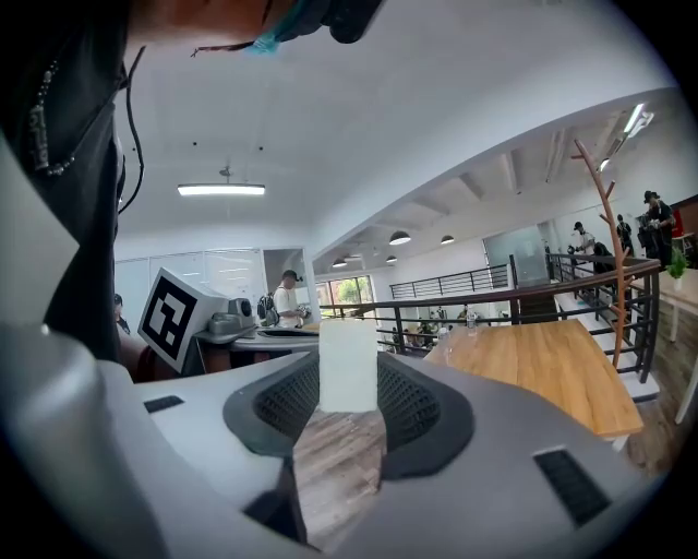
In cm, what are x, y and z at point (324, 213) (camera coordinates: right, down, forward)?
(-52.1, -119.7, 305.3)

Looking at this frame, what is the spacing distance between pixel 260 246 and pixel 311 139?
82.91 inches

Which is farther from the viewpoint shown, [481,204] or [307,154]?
[481,204]

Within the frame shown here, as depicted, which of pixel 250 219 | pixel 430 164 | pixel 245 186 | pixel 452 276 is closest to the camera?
pixel 430 164

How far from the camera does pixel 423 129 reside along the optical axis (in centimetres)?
128.4

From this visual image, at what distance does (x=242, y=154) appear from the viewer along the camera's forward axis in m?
1.999

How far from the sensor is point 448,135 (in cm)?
110.2

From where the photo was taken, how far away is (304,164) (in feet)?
8.423

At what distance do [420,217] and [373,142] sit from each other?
432.4 cm

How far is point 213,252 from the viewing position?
97.03 inches

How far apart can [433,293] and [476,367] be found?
6276 mm

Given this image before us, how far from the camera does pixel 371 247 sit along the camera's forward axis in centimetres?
690.8

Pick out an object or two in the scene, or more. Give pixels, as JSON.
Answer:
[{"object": "block", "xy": [350, 355]}]

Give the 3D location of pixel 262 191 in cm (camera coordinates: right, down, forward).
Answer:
(-121.7, -114.5, 195.7)

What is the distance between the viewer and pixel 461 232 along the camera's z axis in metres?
5.341

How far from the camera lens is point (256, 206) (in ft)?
9.749

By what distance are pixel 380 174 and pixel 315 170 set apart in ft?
5.115
